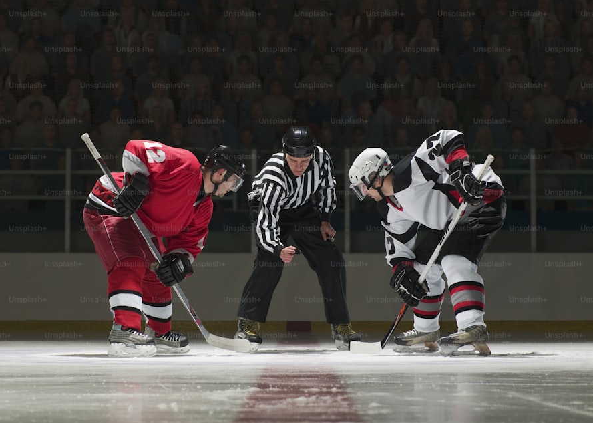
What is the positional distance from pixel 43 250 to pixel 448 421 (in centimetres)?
883

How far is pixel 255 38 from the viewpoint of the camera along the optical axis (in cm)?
1606

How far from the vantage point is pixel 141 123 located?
14.2 m

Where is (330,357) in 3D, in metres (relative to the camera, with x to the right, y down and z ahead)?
(0.16, 0.67, 8.55)

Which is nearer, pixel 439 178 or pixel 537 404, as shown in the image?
pixel 537 404

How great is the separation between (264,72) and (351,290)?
10.3 ft

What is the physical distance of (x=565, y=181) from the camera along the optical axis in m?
13.2

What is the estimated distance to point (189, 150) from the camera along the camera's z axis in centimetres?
1304

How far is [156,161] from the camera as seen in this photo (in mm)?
8786

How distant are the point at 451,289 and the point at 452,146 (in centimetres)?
68

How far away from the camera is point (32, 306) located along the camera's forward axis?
12.8 metres

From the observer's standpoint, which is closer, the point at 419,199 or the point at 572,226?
the point at 419,199

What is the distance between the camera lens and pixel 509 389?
5.69m

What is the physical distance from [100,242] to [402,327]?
14.2 feet

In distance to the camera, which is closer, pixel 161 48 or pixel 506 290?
pixel 506 290

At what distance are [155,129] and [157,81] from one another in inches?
49.2

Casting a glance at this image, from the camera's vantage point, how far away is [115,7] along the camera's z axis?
1639cm

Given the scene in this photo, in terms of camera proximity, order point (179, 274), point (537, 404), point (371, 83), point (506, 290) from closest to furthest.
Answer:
point (537, 404) < point (179, 274) < point (506, 290) < point (371, 83)

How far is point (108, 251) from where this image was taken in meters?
8.74

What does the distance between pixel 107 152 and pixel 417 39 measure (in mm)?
3907

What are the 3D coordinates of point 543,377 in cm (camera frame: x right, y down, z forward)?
(86, 58, 645)

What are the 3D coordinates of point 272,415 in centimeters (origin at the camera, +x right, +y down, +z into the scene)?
(-6, 50, 460)

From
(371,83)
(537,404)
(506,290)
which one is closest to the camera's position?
(537,404)
